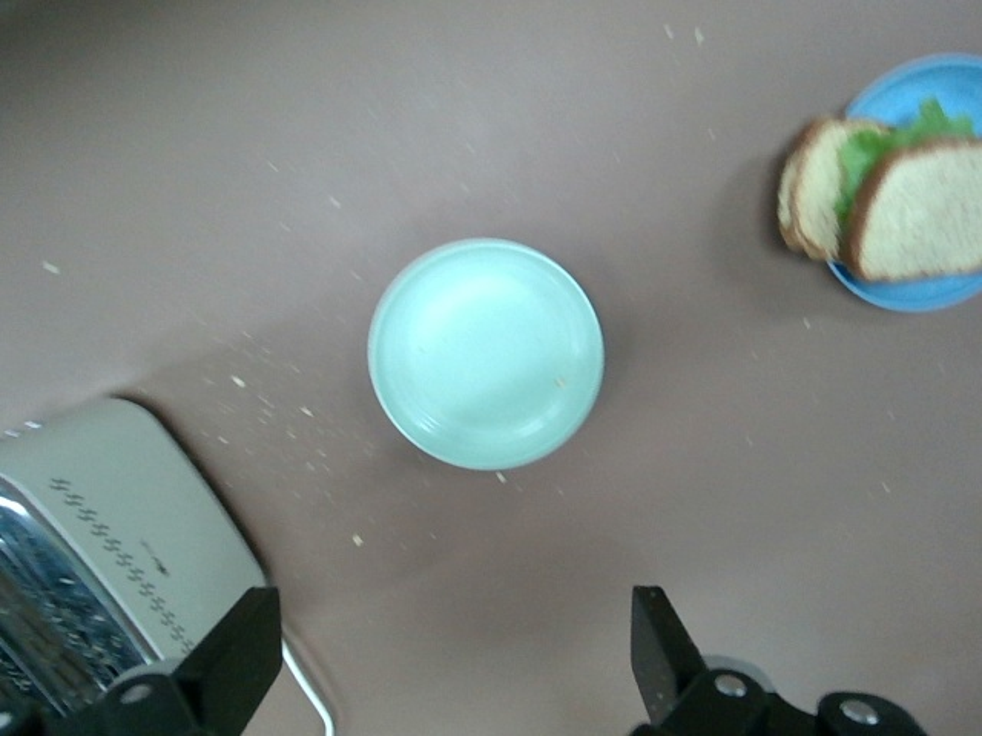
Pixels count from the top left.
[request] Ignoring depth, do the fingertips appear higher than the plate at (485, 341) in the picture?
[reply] no
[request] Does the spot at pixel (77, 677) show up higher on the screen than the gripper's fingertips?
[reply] no
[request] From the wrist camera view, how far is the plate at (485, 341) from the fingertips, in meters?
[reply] 0.369 m
